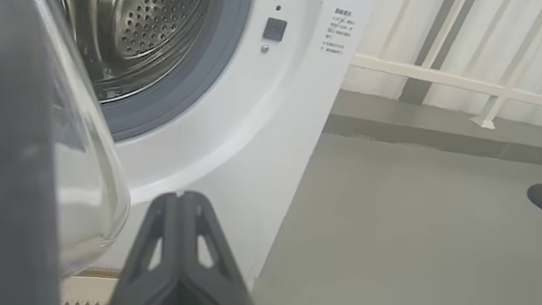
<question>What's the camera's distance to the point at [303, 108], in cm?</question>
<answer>about 53.9 cm</answer>
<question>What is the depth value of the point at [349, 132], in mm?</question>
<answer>about 1536 mm</answer>
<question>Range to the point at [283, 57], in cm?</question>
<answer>about 51.1 cm</answer>
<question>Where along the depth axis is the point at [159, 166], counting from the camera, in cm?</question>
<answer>about 53.9 cm</answer>
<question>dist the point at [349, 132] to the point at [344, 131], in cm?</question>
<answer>about 1.8 cm</answer>
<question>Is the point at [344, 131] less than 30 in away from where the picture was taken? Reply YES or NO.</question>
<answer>NO</answer>
